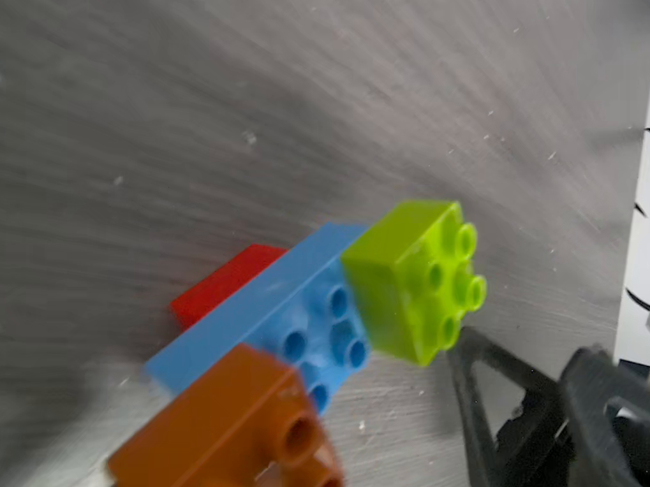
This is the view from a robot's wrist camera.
**Question:** In normalised coordinates running from -1 at the left edge to +1 at the right edge, is the orange lego brick at 227,475's horizontal coordinate negative or positive?
**Answer:** Negative

**Question:** To line the lime-green brick at 414,281 up horizontally with the longer blue brick at 291,313 in the image, which way should it slide, left or right?
**Answer:** Left

**Question:** Does reaching the lime-green brick at 414,281 with the camera take a longer move than reaching the orange lego brick at 227,475?
**Answer:** Yes

**Question:** Would shifting the lime-green brick at 414,281 to the left, in the camera's view, reduce its clearance from the orange lego brick at 227,475?
**Answer:** Yes

**Question:** In pixel coordinates with the origin at the top-left and y increasing downward, which has the smaller y value: the lime-green brick at 414,281 or the orange lego brick at 227,475?
**Answer:** The lime-green brick

**Question:** Scanning the photo from top to bottom, do you reach the orange lego brick at 227,475 before the lime-green brick at 414,281?
**Answer:** No

